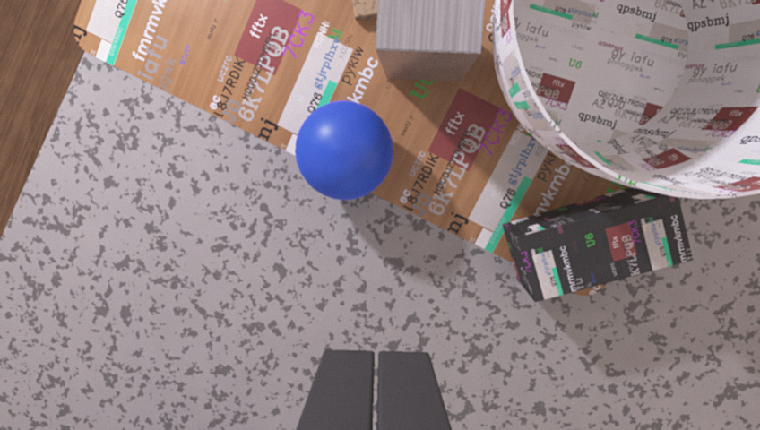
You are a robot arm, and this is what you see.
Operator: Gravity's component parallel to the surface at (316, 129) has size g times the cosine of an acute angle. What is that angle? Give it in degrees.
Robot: 54 degrees
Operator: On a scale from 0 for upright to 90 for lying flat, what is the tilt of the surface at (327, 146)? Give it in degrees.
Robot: 80 degrees
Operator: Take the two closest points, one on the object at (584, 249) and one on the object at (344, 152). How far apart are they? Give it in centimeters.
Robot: 9 cm
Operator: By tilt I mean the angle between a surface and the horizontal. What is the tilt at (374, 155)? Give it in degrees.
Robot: 43 degrees
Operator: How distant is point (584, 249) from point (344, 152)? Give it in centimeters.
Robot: 16 cm
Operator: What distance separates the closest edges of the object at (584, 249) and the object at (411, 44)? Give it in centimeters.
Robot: 11 cm
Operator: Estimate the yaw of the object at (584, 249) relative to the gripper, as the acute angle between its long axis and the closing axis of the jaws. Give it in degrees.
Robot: 19 degrees
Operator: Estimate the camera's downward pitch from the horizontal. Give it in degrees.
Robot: 80 degrees
